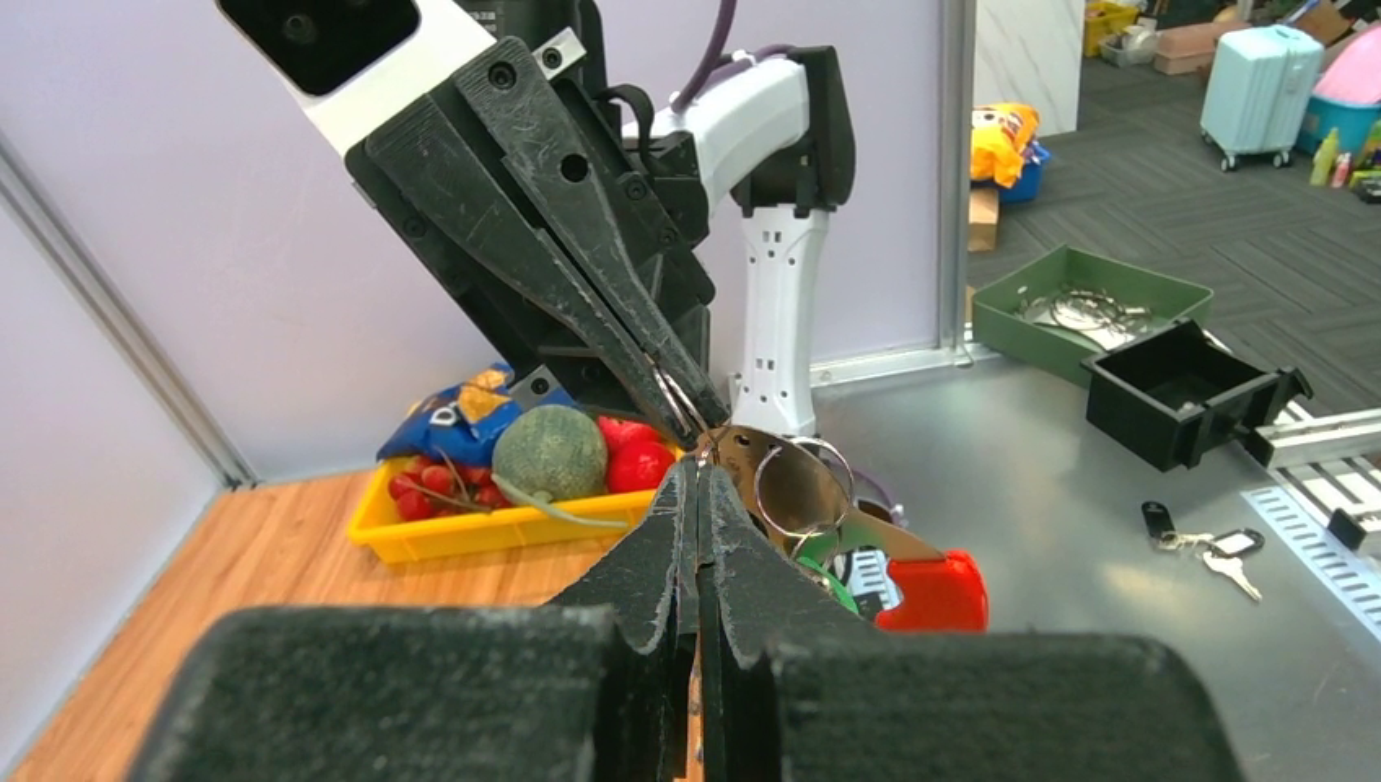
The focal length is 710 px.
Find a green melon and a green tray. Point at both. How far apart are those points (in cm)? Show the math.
Green melon: pixel (549, 448), depth ≈ 71.4 cm
Green tray: pixel (1052, 349), depth ≈ 81.9 cm
Difference across the image ≈ 57.4 cm
Depth difference = 81.9 − 71.4 = 10.5 cm
Straight-line distance = √(difference across the image² + depth difference²) = √(57.4² + 10.5²) = 58.4 cm
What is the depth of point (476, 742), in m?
0.030
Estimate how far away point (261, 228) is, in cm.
81.4
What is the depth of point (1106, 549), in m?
0.631
